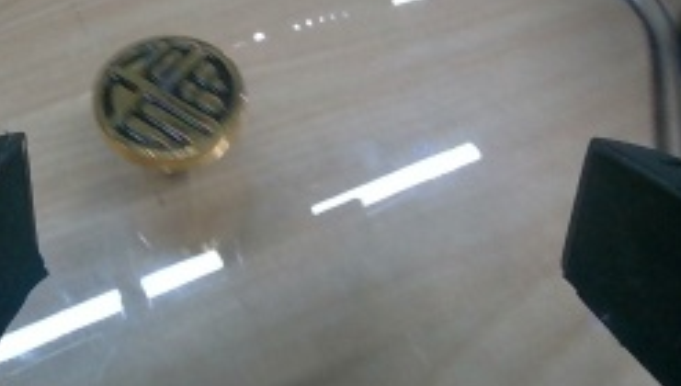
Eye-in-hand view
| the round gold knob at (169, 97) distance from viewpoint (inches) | 5 |
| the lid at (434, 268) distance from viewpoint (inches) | 6 |
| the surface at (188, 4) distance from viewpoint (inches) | 7 |
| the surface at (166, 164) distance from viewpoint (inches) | 5 |
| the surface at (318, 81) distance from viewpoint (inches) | 7 |
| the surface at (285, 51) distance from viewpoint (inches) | 7 |
